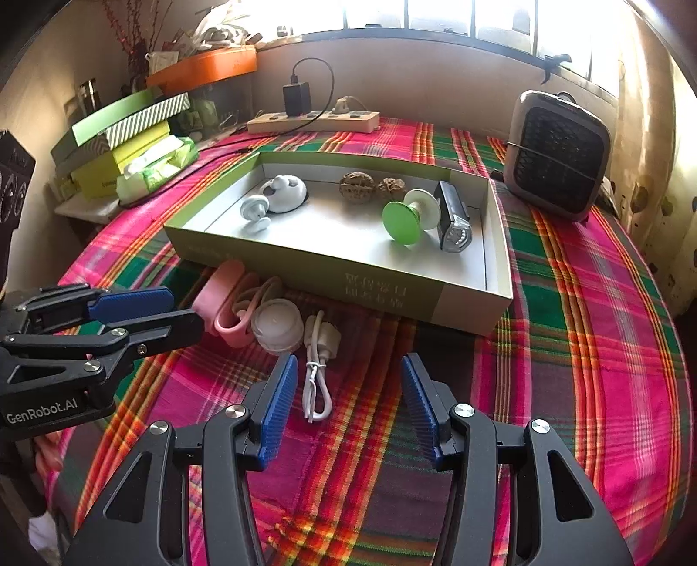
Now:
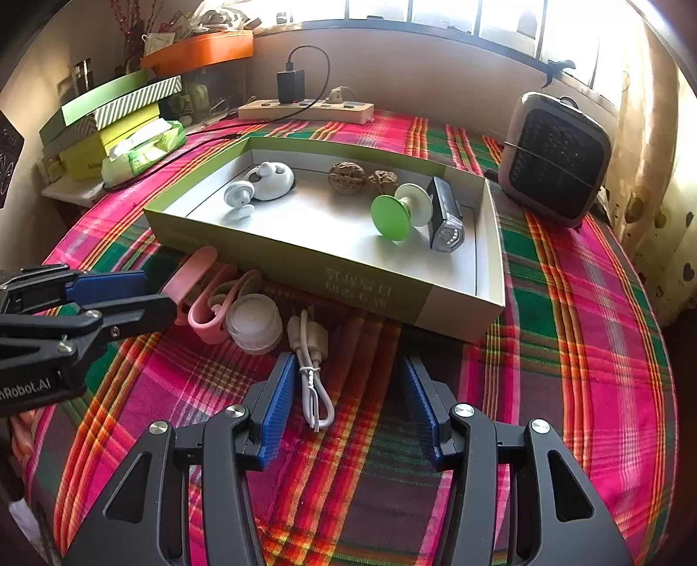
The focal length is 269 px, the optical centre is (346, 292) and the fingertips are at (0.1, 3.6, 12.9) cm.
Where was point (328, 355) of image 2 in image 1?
[339, 354]
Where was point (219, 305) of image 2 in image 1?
[243, 310]
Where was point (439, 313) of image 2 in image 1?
[451, 309]
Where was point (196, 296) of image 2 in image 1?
[221, 304]
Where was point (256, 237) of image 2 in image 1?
[274, 246]
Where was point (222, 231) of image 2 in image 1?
[241, 243]
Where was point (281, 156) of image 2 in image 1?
[292, 169]
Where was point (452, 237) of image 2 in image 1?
[461, 237]
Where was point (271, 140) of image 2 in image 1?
[281, 154]
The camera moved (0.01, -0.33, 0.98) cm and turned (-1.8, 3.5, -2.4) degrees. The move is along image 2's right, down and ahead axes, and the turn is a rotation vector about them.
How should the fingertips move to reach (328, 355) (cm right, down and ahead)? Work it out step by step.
Match in image 1: (339, 354)
Lens distortion: small
Corrected for the turn = (339, 354) rotated by (1.8, -3.5, 2.4) degrees = (320, 345)
Parallax in y = 345 - 355 = -10 px
Pixels from centre = 345 - 292 = 53 px
Depth = (focal length * move down - pixels from centre * move ahead) / parallax = (269 * (-0.33) - 53 * 0.98) / (-10) = (-88.77 - 51.94) / (-10) = -140.71 / (-10) = 14.1 cm
Right of the camera = (x - centre x) * depth / focal length = (328 - 346) * 14.1 / 269 = -0.9 cm
Down from the camera = (y - centre y) * depth / focal length = (355 - 292) * 14.1 / 269 = 3.3 cm
From the fingertips = (right, down, depth) - fingertips = (-0.9, 3.3, 14.1) - (0.1, 3.6, 12.9) = (-1.0, -0.3, 1.2) cm
Between the fingers? maybe
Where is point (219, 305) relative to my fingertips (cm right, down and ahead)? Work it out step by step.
Match in image 1: (243, 310)
Lens distortion: small
Corrected for the turn = (243, 310) rotated by (1.8, -3.5, 2.4) degrees = (223, 297)
Parallax in y = 297 - 305 = -8 px, too small to triangulate
Estimated depth ~ 12.8 cm
Right of the camera ~ -6.6 cm
Down from the camera ~ 0.7 cm
From the fingertips = (right, down, depth) - fingertips = (-6.6, 0.7, 12.8) - (0.1, 3.6, 12.9) = (-6.7, -2.9, -0.1) cm
Between the fingers? no
